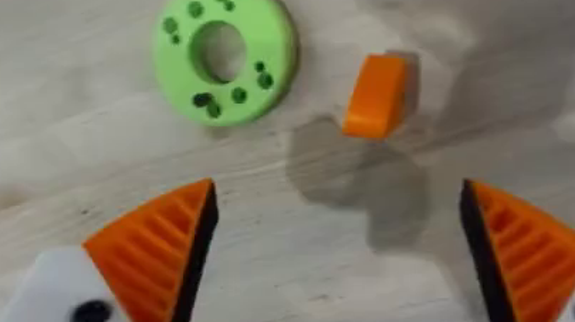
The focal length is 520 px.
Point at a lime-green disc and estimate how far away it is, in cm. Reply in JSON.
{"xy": [219, 2], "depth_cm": 31.0}
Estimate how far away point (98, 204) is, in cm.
36.9
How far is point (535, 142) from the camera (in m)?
0.305
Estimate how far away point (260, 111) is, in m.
0.318
